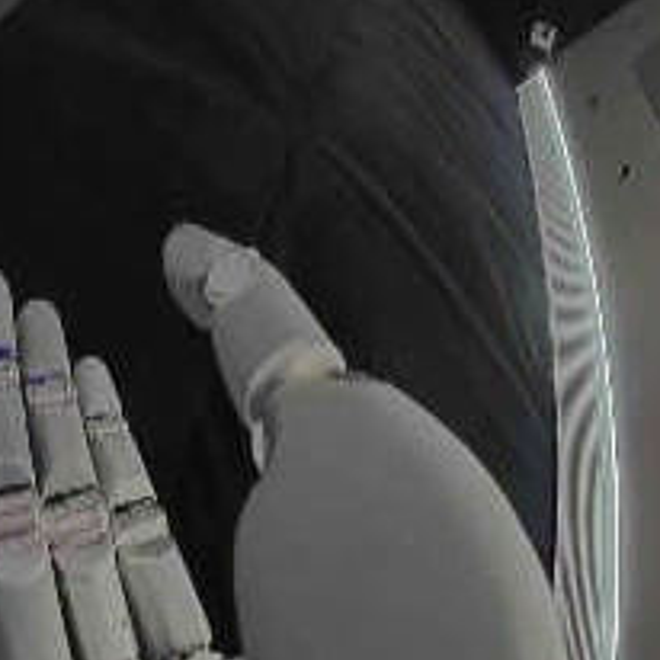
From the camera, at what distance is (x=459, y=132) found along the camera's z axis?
1.88m

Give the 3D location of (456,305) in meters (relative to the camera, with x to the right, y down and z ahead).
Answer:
(0.409, -0.068, 1.393)

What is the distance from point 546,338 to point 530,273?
25.9 cm

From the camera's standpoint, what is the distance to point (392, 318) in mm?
1106

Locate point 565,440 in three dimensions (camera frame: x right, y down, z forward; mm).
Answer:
(1078, 354, 1816)

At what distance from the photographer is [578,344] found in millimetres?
2039

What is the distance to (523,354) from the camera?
1.75 meters

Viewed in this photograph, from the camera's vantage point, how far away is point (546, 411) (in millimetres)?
1816

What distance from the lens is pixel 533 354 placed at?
1.85m

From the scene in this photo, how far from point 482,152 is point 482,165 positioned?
0.321 ft

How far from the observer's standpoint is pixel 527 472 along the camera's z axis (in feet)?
4.97

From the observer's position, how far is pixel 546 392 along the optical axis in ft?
6.13

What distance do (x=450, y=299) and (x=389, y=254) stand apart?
0.31 m

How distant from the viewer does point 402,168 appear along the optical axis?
1.36m

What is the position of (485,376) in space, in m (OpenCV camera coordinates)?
(0.525, 0.111, 1.427)

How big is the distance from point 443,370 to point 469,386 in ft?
0.49
